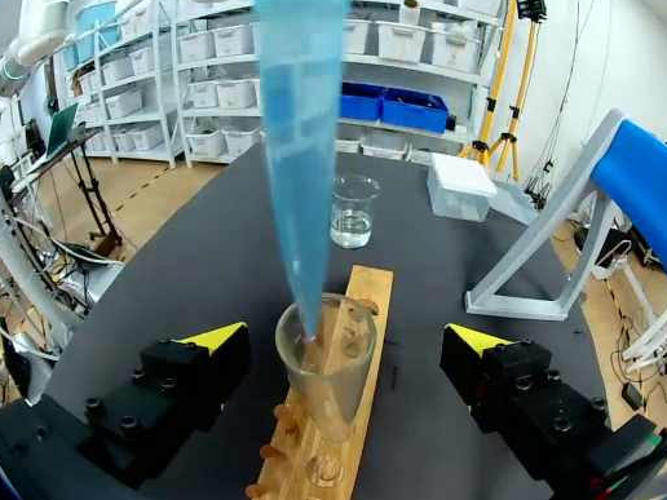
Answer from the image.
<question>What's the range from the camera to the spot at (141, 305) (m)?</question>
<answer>0.283 m</answer>
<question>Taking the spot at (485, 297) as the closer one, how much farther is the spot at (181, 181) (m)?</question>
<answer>1.733 m</answer>
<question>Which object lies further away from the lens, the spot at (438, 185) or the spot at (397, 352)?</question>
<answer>the spot at (438, 185)</answer>
